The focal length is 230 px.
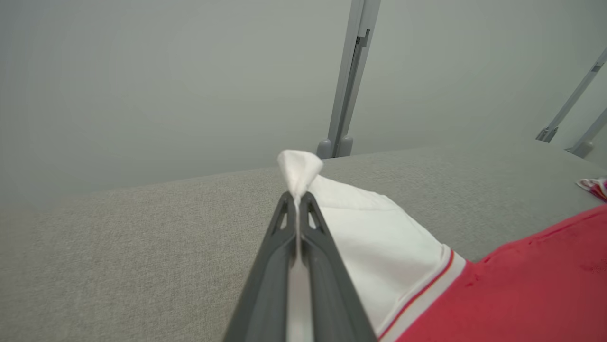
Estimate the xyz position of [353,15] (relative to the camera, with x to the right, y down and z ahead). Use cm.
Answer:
(9.7, -28.6, 44.8)

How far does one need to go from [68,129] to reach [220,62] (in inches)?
11.28

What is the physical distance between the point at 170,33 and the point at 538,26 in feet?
2.89

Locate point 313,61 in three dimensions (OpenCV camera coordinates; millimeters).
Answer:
(22, -206, 468)

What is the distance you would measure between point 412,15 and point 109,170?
69.6 cm

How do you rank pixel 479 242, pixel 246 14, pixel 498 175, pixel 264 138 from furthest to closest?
1. pixel 264 138
2. pixel 246 14
3. pixel 498 175
4. pixel 479 242

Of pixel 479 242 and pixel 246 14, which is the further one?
pixel 246 14

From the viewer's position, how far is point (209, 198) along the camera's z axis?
0.26 metres

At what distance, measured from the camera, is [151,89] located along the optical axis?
399 millimetres

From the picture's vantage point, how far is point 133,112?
41.0 centimetres

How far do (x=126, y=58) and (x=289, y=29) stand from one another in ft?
0.89

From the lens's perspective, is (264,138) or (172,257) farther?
(264,138)

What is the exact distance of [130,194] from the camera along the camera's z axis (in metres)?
0.26

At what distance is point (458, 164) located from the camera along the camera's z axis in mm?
347

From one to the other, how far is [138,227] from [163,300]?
88 mm

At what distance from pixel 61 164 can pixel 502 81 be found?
1.09 meters

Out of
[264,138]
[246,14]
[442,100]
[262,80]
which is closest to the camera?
[246,14]

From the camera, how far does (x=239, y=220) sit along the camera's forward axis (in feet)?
0.77

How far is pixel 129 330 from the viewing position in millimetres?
149

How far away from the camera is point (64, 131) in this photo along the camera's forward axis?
1.268ft

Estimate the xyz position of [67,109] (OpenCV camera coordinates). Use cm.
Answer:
(-38.9, -9.1, 37.0)

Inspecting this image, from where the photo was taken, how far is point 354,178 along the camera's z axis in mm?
301

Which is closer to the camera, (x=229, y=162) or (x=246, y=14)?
(x=246, y=14)
